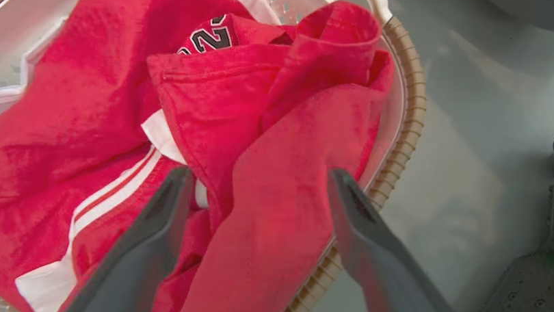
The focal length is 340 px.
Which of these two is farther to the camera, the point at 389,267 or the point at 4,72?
the point at 4,72

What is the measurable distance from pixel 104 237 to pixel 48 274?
0.150 ft

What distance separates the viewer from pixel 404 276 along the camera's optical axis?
0.231 ft

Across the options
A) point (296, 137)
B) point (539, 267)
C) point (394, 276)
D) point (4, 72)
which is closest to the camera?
point (394, 276)

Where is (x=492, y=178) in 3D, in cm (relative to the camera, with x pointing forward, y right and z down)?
(39.1, 24.5, 2.5)

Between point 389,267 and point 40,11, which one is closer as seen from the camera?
point 389,267

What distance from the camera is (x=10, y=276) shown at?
17.7cm

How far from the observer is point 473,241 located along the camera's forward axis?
37.2cm

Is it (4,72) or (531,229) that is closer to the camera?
(4,72)

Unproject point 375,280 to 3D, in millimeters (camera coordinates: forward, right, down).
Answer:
(75, 22, 28)

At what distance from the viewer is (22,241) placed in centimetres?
18.0

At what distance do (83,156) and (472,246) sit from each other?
0.386 m

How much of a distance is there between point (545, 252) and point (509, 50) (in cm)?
25.6

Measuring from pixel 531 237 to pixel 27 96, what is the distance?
49.8 centimetres

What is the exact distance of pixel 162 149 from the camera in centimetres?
19.7

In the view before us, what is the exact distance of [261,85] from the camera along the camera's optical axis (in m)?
0.207

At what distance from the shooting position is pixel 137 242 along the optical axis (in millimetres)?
73

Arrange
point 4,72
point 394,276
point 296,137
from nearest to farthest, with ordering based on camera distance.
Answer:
1. point 394,276
2. point 296,137
3. point 4,72

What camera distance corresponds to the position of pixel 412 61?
20.0 cm

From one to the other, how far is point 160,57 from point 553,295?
0.324 meters

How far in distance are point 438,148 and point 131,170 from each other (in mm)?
325

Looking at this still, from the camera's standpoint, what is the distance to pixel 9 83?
0.196 meters

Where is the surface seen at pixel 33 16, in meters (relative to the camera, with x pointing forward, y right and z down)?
(0.190, -0.150, -0.086)
